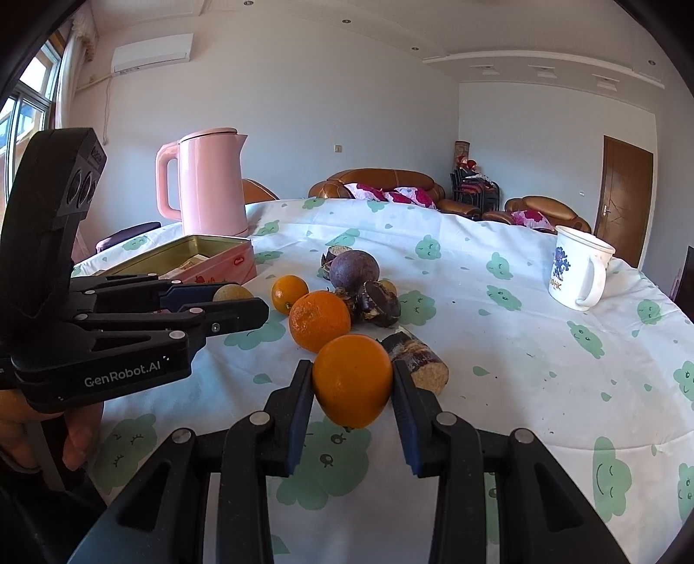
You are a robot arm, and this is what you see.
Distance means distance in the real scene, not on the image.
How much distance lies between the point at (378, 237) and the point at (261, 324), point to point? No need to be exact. Approximately 0.3 meters
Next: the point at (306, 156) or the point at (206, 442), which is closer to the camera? The point at (206, 442)
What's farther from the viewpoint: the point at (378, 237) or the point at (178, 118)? The point at (178, 118)
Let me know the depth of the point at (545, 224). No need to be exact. Approximately 2.5 meters
